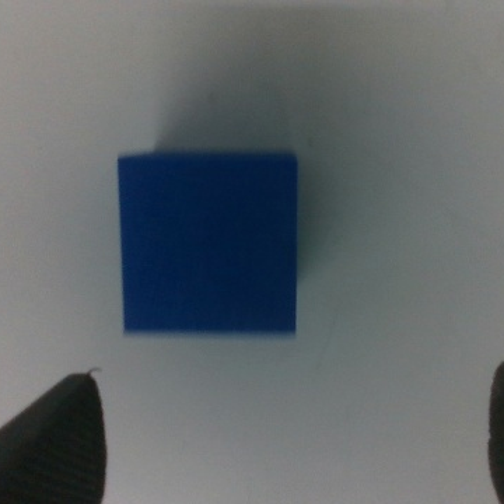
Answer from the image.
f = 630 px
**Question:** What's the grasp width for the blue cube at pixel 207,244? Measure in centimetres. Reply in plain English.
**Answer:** Roughly 4.9 cm.

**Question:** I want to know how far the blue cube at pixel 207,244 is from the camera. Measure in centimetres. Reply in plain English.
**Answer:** Looks like 17.5 cm.

